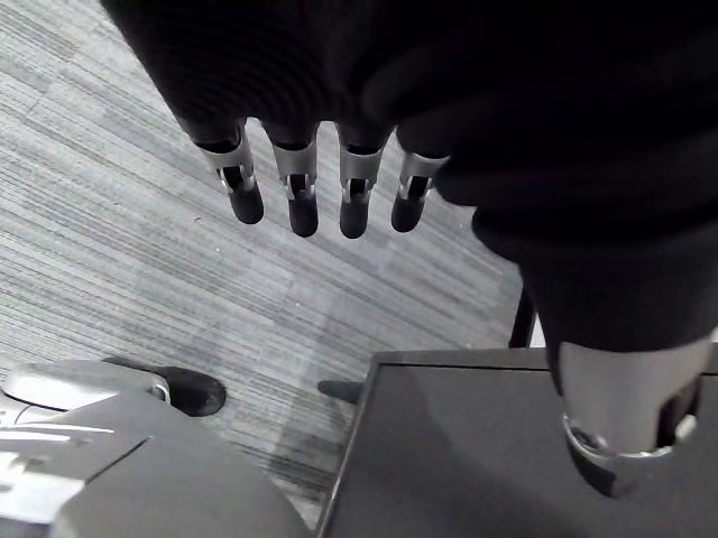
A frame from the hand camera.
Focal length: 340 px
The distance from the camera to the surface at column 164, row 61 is 65 mm.
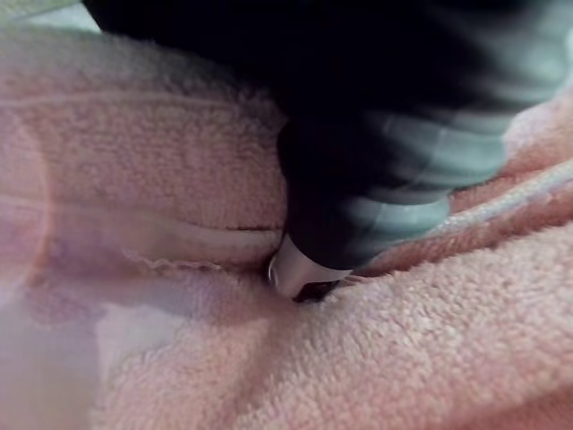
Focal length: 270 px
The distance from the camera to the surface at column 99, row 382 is 84 mm.
